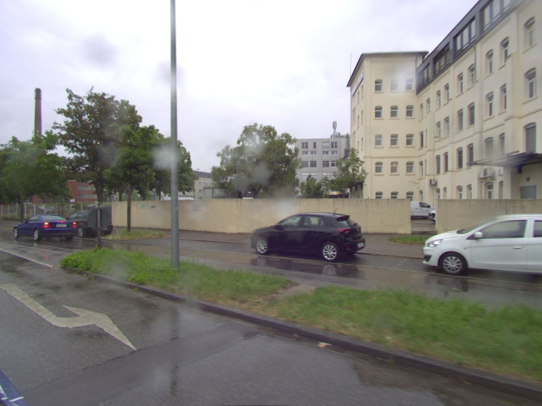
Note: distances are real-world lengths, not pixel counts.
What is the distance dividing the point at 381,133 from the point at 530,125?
21756 millimetres

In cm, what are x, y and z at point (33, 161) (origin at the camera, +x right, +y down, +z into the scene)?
(-1823, -309, 2520)

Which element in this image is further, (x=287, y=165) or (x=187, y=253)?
(x=287, y=165)

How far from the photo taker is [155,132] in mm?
19112

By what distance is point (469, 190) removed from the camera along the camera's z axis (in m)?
33.1

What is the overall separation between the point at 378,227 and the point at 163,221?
524 inches

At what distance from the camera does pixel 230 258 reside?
18.5m

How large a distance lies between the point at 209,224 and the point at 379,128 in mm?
33836

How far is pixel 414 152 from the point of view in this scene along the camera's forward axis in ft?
150

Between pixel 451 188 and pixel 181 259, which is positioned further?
pixel 451 188

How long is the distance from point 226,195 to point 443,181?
27406 mm

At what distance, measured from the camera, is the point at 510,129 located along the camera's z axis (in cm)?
2591

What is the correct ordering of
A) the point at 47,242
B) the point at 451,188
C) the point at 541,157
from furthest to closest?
the point at 451,188
the point at 541,157
the point at 47,242

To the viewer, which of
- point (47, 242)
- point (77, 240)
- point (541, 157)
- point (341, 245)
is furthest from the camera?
point (541, 157)

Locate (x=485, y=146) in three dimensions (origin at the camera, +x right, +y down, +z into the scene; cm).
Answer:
(1867, -479, 3025)

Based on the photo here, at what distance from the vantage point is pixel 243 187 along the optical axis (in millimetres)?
20022

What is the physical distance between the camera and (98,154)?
102ft

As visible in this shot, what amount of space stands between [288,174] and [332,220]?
928 cm

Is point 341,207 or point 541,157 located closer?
point 341,207

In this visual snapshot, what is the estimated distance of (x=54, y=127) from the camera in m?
30.2

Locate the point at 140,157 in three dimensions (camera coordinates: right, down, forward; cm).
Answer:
(-714, -243, 1816)

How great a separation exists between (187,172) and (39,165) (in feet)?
105

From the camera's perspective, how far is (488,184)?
30.0 metres
